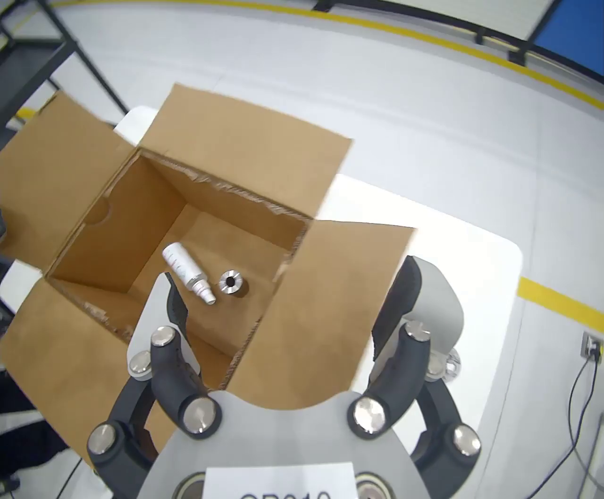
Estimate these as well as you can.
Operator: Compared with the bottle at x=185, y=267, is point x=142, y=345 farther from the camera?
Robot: no
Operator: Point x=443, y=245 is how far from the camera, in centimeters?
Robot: 42.3 centimeters
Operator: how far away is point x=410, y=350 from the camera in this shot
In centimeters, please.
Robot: 7.0 centimeters
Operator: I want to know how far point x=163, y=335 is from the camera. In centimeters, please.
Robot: 8.0 centimeters
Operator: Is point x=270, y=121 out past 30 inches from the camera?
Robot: no
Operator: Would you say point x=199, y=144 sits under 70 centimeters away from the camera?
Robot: yes
